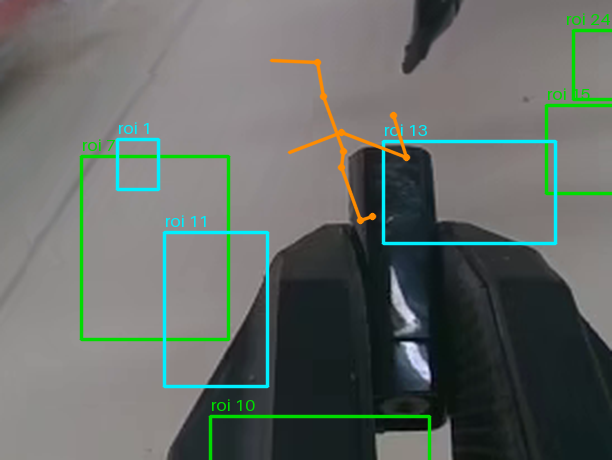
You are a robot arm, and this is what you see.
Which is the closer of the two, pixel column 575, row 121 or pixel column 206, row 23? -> The nearer one is pixel column 575, row 121.
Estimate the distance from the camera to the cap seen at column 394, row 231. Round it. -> 4 inches.
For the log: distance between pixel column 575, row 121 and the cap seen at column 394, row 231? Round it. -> That's roughly 7 inches.
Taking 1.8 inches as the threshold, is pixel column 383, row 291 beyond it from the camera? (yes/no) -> Yes.
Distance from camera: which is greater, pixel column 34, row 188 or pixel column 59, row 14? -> Pixel column 59, row 14, it's more distant.
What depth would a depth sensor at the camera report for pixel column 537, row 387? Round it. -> Roughly 3 inches.
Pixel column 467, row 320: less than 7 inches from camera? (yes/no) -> Yes.
